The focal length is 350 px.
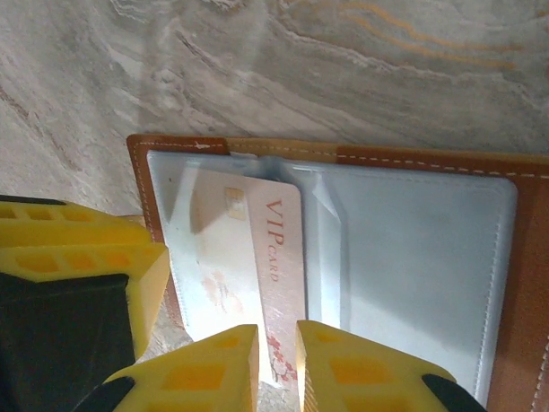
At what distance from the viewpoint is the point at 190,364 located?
2.79 inches

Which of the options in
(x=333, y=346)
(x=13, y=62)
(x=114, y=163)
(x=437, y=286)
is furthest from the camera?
(x=13, y=62)

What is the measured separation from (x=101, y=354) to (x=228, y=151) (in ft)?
0.256

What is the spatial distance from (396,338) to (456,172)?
0.055 meters

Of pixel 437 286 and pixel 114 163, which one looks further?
pixel 114 163

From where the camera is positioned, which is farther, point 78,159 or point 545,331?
point 78,159

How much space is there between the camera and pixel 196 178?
134 millimetres

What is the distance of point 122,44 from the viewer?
142 millimetres

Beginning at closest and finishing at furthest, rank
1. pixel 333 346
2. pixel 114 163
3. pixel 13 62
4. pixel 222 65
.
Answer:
1. pixel 333 346
2. pixel 222 65
3. pixel 114 163
4. pixel 13 62

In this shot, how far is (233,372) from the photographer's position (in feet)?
0.215

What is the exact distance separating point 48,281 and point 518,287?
123 millimetres

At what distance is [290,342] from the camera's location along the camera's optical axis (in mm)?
130

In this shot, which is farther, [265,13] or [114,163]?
[114,163]

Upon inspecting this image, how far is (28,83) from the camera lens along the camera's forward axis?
0.198 m

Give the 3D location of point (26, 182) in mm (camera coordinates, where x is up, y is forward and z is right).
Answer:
(17, 251, -180)

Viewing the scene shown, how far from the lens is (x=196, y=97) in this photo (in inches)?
5.11

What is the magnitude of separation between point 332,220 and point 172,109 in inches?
3.14

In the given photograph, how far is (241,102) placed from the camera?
119mm

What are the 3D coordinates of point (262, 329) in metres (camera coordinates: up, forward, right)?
(-0.049, 0.137, -0.005)

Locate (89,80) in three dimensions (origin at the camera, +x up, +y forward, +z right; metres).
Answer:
(0.059, 0.164, -0.088)

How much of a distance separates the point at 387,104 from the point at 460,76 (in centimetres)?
1.8

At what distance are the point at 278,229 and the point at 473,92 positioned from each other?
2.59 inches

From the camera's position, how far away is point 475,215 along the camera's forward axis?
0.283 ft
